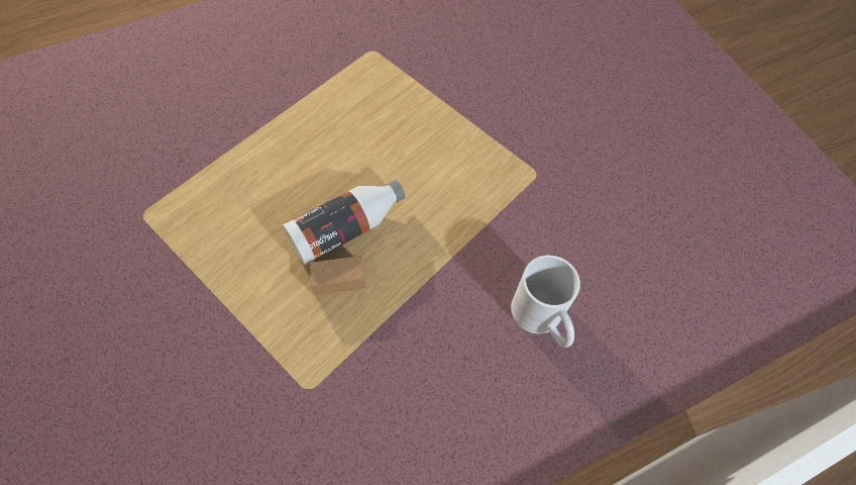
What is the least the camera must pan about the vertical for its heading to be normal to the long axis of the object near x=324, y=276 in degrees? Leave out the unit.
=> 9
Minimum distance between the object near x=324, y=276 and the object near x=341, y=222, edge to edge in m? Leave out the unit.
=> 0.004
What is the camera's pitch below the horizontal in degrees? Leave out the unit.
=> 62
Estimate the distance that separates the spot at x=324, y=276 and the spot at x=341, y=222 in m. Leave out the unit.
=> 0.074
